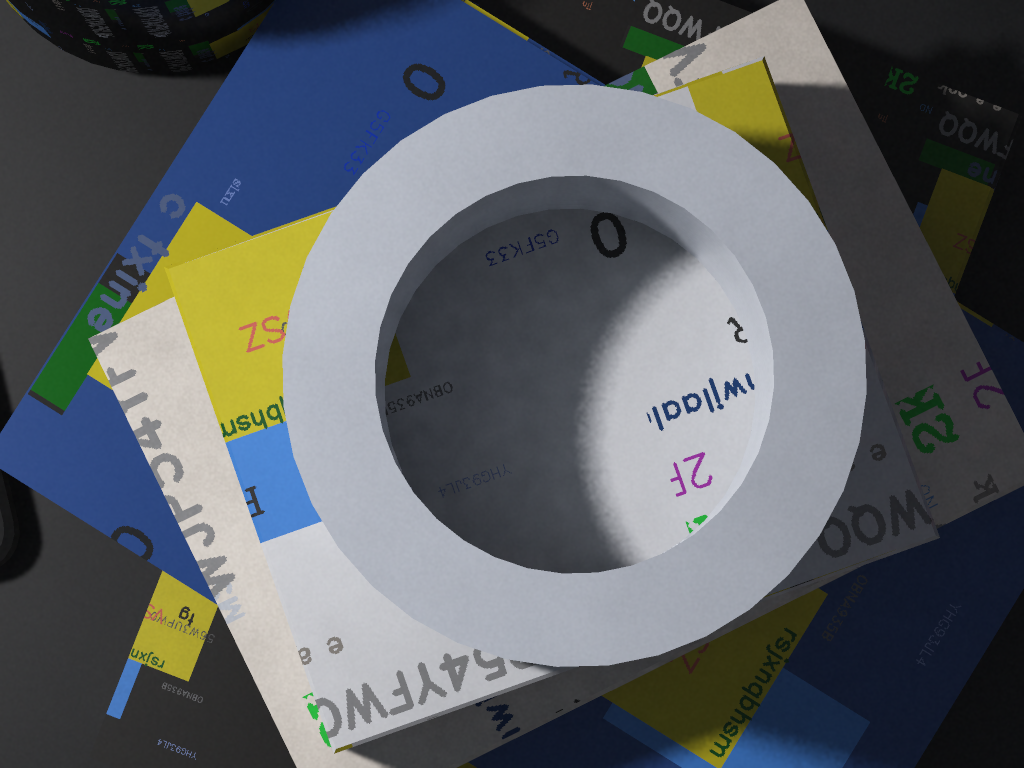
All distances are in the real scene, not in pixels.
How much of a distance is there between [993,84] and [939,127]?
1.50 inches

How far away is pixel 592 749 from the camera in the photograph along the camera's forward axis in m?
0.703

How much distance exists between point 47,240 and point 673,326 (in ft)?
0.568

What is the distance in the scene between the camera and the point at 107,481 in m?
0.707

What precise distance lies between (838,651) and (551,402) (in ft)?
0.307

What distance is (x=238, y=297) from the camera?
663mm

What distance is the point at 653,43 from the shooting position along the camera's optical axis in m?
0.732

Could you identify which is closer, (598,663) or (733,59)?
(598,663)

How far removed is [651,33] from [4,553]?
19.0 cm

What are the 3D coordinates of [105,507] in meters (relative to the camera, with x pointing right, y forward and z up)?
(-0.089, 0.707, -0.027)

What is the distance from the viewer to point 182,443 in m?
0.694

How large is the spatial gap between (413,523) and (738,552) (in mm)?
62

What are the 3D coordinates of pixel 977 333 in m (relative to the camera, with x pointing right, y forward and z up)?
(0.102, 0.710, 0.011)

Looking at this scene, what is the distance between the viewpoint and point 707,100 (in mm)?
667

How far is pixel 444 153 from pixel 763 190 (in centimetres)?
6.1

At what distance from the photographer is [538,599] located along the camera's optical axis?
611 millimetres

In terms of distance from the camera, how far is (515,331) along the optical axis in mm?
663

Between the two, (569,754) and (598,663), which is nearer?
(598,663)

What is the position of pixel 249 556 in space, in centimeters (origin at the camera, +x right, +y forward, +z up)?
(-5.6, 69.2, -3.7)

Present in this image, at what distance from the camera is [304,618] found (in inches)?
25.92
